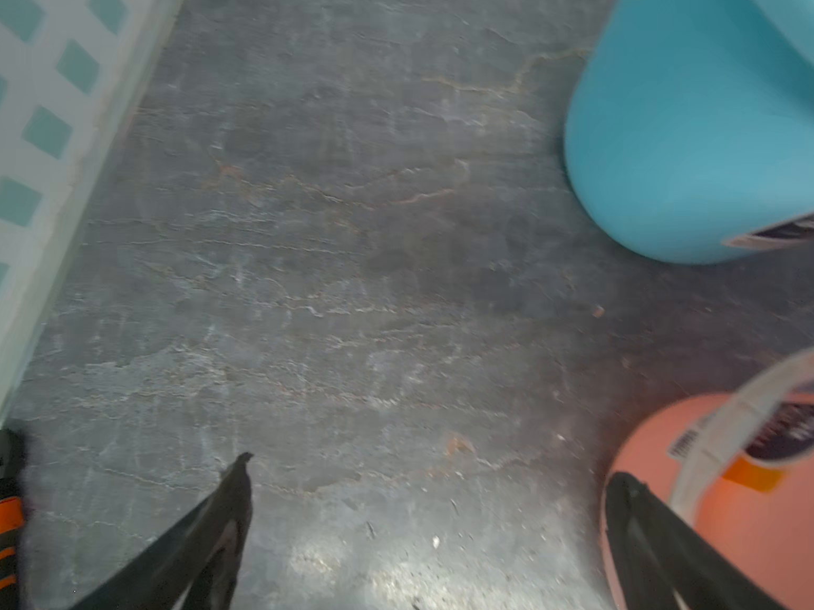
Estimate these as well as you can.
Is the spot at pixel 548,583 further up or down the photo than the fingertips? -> Down.
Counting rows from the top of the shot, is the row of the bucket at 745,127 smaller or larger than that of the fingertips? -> Smaller.
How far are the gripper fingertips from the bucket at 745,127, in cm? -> Around 18.3 cm.
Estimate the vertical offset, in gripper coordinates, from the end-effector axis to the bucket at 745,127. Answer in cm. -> 8.3 cm up.
